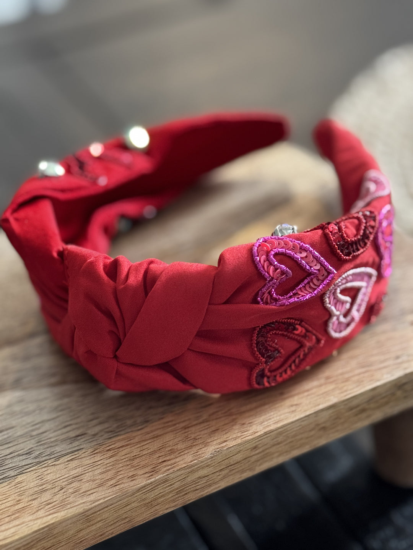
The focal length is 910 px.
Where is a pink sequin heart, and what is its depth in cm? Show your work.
Location: (283, 272)
Opposite edges: (252, 253), (326, 285)
Span in the image = sqrt((326 - 252)^2 + (285 - 253)^2) = 81 px
Physical span ≈ 2.3 cm
Distance from the camera = focal length * physical span / span in the image = 910 * 2.3 / 81 = 25.8 cm
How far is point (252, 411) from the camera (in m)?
0.28
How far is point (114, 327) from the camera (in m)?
0.27
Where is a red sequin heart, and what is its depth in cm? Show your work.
Location: (282, 350)
Opposite edges: (251, 384), (305, 324)
Span in the image = sqrt((305 - 251)^2 + (384 - 324)^2) = 81 px
Physical span ≈ 2.5 cm
Distance from the camera = focal length * physical span / span in the image = 910 * 2.5 / 81 = 28.1 cm
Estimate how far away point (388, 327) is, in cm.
30.4
